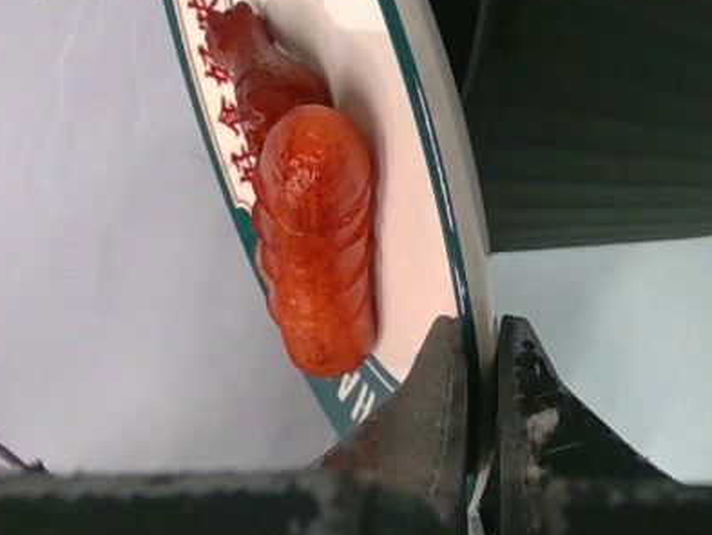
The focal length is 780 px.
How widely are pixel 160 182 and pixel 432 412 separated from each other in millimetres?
607

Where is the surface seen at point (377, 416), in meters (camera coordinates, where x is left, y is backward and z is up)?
(-0.003, -0.095, -0.018)

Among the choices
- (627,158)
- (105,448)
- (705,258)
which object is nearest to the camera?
(627,158)

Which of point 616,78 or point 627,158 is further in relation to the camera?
point 627,158

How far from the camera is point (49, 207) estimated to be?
2.128ft

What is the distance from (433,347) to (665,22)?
9.89 inches

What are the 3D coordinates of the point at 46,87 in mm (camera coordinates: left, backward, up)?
(218, -597, 129)

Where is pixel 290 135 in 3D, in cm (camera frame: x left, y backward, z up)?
(1.3, -16.9, 2.8)

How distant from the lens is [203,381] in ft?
2.654

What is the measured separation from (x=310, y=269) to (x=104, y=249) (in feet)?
1.742

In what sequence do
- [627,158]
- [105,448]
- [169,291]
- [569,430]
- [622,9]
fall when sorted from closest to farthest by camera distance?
[569,430] < [622,9] < [627,158] < [169,291] < [105,448]

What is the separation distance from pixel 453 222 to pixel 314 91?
0.292 feet

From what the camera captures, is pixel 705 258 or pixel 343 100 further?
pixel 705 258

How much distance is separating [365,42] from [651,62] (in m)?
0.194

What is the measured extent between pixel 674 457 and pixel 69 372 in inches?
20.53

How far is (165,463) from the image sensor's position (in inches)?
33.42

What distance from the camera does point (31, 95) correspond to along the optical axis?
1.958ft

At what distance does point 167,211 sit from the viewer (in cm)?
69.0

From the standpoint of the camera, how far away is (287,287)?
198mm

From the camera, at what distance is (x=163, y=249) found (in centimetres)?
70.8

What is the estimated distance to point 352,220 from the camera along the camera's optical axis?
7.11 inches

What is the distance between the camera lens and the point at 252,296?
30.51 inches

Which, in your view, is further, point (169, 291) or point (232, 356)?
point (232, 356)
